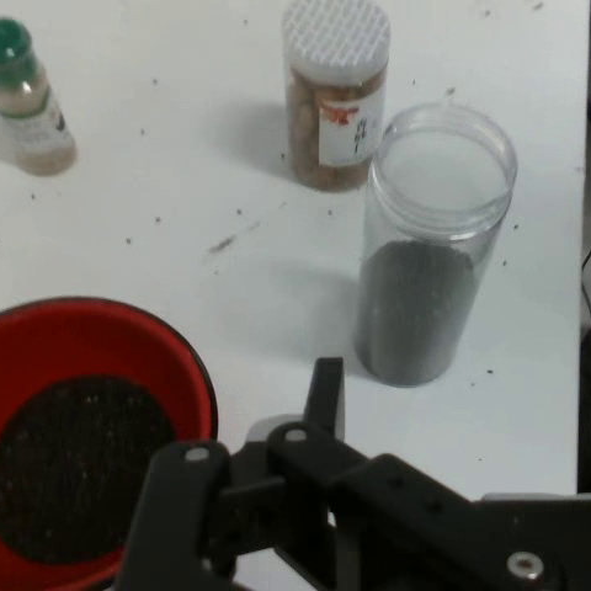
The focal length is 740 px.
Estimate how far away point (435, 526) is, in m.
0.104
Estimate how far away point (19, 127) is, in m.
0.471
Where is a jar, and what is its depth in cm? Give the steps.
Pixel: (335, 40)
Opposite edges: (286, 95), (383, 95)
Apparent size = 383 − 286 = 97 px
True size ≈ 6.0 cm
Distance from the camera = focal length × true size ÷ apparent size = 740 × 6.0 ÷ 97 = 45.8 cm
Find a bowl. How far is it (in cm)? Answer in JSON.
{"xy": [48, 341], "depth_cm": 40.3}
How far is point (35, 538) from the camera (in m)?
0.380
